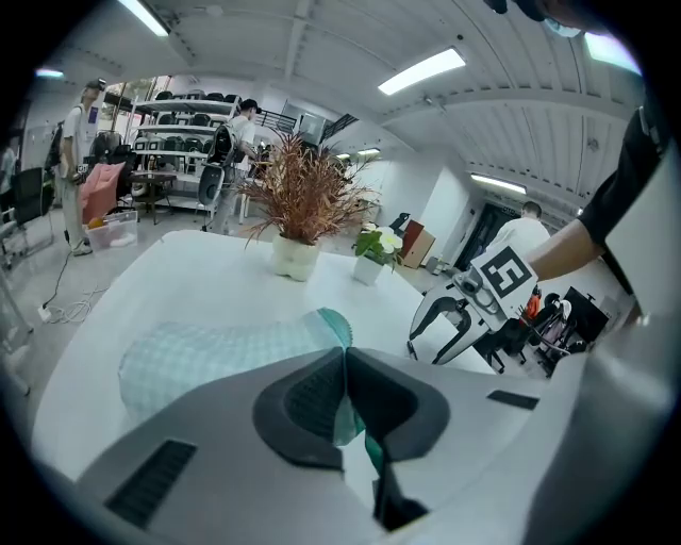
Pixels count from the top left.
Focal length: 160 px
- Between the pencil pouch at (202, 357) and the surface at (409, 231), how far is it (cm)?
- Approx. 360.9 centimetres.
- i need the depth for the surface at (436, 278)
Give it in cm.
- Approx. 357.0 centimetres.
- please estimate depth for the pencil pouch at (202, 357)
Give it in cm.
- Approx. 13.4 centimetres.
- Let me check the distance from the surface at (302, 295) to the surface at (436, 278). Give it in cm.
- Approx. 405.5 centimetres.
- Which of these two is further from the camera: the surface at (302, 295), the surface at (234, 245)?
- The surface at (234, 245).
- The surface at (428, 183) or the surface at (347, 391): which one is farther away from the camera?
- The surface at (428, 183).
